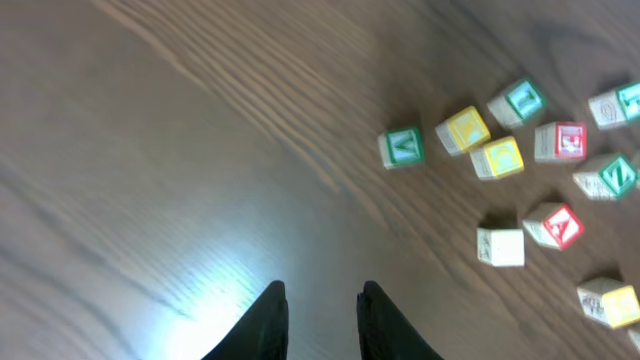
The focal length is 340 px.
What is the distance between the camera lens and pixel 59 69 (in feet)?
1.065

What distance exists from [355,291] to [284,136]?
16.5 centimetres

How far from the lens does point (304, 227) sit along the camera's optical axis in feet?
1.057

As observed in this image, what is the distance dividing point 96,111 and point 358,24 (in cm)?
27.1

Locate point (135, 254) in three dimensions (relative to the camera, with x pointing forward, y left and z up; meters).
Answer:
(0.319, 0.178, -0.072)

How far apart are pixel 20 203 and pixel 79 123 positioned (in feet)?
0.312

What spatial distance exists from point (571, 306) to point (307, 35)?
0.372 m

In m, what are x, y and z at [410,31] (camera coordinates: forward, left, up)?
(0.332, -0.090, 0.148)

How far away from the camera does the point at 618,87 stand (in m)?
0.333

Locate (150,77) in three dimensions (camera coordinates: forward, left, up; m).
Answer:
(0.326, 0.166, 0.100)

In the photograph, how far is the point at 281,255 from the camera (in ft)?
1.053

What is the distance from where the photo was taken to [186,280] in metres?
0.319

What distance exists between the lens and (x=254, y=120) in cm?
32.6

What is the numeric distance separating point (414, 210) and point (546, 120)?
16.1 centimetres

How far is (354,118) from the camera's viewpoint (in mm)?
327

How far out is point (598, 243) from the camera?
32.6 cm

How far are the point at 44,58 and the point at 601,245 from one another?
0.578m

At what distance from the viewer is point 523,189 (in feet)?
1.073
